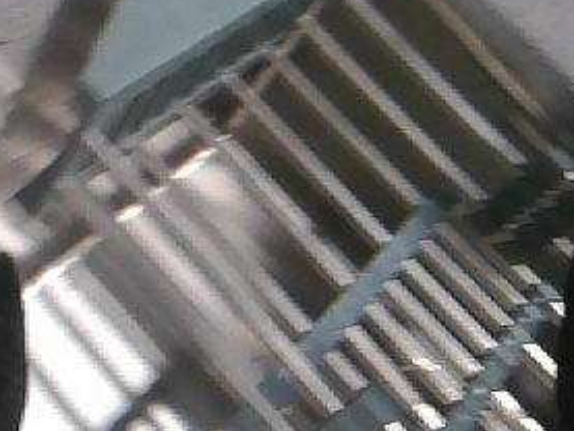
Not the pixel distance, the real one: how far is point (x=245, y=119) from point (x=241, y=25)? Approx. 4.2 cm.
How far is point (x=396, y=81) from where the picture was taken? Approx. 46.1 cm.
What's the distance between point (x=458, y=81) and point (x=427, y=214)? Approx. 6.4 cm.
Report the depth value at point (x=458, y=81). Approx. 47.5 cm.
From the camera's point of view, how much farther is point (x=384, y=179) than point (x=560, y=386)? Approx. 34.7 cm.
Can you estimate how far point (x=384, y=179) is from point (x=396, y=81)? Approx. 4.5 cm.
